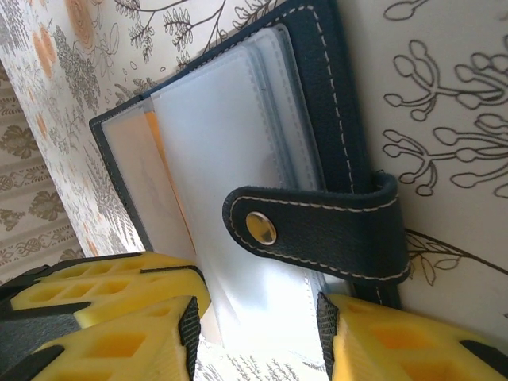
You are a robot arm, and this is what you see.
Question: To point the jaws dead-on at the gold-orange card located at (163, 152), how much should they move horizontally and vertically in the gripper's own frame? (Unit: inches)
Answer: 1.7 left / 1.1 up

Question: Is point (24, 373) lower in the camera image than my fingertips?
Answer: yes

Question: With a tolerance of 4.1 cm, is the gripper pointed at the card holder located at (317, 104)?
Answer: no

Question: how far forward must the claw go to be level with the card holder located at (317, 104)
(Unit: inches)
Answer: 0.3

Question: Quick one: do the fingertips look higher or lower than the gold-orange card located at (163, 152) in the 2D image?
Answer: lower

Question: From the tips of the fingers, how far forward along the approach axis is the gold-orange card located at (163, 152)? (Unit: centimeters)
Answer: 6.8

